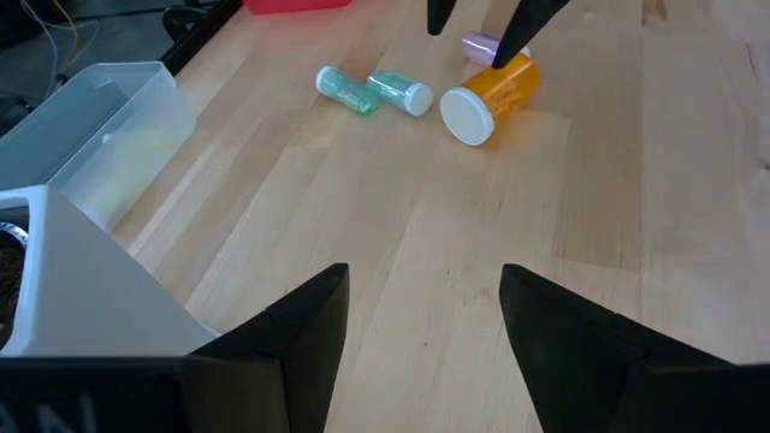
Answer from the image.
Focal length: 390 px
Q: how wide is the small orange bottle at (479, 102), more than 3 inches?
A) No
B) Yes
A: A
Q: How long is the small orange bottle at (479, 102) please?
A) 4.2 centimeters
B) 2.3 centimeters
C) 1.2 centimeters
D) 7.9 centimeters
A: D
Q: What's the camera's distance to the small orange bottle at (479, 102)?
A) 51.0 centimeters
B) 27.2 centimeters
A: B
